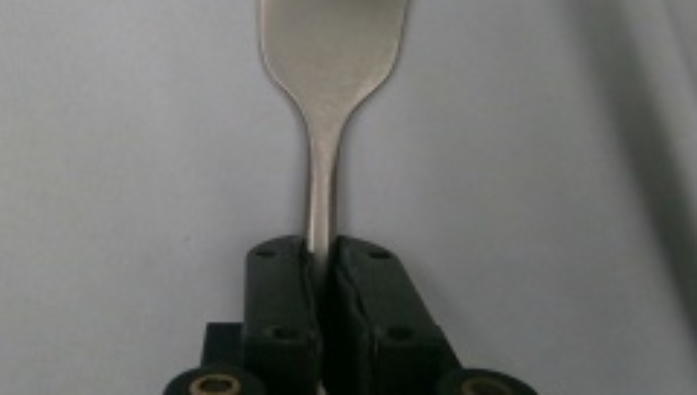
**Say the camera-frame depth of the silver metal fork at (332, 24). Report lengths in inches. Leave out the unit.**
4.1

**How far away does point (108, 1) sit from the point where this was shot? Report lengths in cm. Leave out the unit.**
9.8

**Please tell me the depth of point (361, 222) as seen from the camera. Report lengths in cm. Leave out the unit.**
10.5

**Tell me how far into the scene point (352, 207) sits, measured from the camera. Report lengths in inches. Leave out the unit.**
4.1

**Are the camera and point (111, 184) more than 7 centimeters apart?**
Yep.

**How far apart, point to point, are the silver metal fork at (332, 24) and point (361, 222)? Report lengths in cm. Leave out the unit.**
3.2

